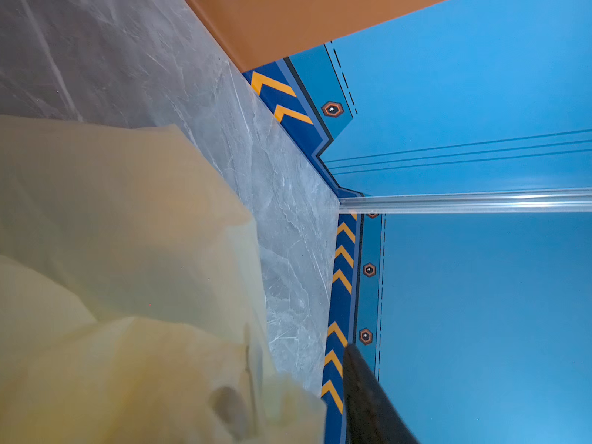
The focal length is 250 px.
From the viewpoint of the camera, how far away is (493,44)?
1.110ft

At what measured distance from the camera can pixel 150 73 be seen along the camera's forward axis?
289mm

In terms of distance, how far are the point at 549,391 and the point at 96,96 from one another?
985 millimetres

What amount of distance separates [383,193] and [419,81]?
1.481 feet

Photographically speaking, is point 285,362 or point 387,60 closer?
point 387,60

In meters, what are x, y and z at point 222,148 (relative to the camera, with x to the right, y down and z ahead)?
(-0.114, -0.107, 0.387)

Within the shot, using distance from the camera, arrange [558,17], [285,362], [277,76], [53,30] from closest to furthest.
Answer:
[53,30], [558,17], [277,76], [285,362]

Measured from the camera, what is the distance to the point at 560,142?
48.7 centimetres

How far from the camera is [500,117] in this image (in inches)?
17.91

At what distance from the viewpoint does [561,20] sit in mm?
298

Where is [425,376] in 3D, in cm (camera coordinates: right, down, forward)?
(36.4, 40.3, 69.3)

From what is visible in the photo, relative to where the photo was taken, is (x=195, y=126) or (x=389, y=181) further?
(x=389, y=181)

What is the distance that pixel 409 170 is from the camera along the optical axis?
2.219 feet

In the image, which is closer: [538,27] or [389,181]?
[538,27]

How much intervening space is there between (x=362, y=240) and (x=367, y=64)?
23.02 inches

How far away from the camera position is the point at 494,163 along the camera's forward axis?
582 millimetres

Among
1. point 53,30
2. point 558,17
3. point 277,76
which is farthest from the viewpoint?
point 277,76

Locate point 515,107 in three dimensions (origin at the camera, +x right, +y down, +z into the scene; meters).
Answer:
(0.390, -0.191, 0.428)

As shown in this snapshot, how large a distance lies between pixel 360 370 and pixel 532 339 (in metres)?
0.819

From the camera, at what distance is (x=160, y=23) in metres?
0.298

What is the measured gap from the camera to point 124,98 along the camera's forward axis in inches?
10.39

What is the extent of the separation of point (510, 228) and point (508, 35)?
1.824ft

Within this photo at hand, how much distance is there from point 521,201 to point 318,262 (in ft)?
1.948
